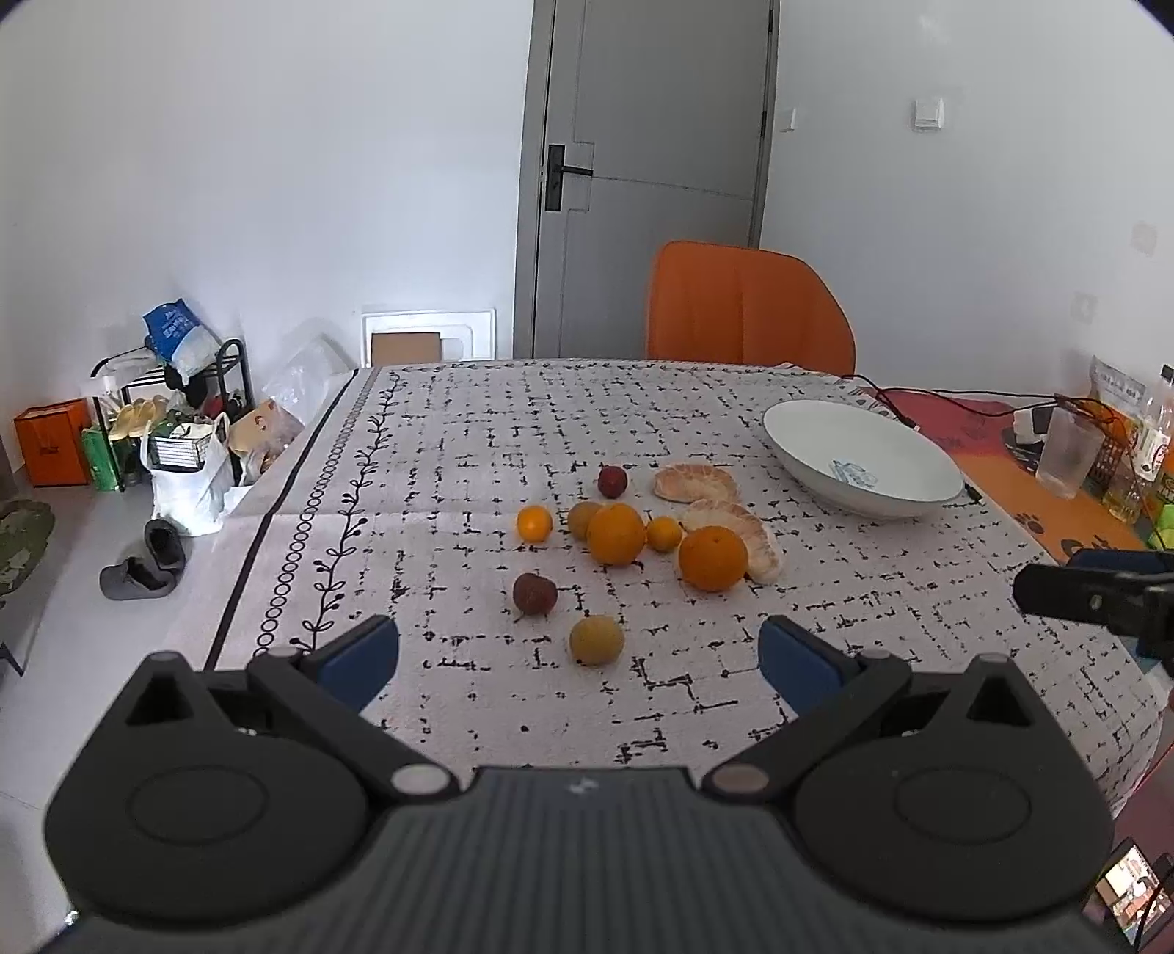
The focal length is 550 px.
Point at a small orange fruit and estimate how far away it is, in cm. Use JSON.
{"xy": [711, 558], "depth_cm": 32.3}
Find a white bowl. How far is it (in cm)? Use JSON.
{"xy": [862, 461], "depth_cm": 50.7}
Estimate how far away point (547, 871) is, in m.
0.04
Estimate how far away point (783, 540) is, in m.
0.39
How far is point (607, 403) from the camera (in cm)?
58.3
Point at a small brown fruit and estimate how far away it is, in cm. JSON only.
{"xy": [536, 594], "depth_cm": 30.2}
